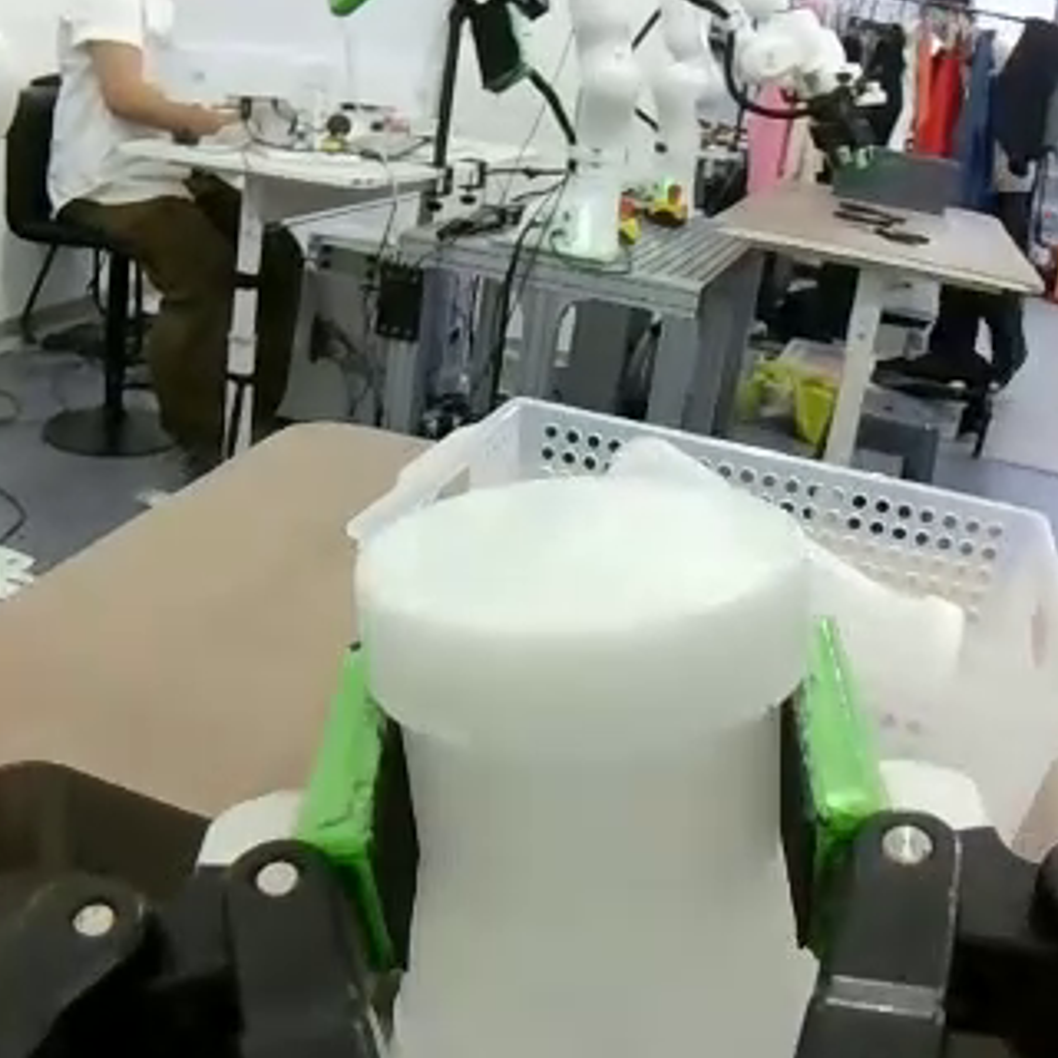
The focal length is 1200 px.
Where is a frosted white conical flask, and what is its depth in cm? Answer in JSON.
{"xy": [586, 649], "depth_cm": 11.2}
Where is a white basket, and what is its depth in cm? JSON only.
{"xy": [983, 553], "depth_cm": 58.5}
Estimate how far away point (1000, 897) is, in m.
0.10
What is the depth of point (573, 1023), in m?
0.13
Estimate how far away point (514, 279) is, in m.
2.23
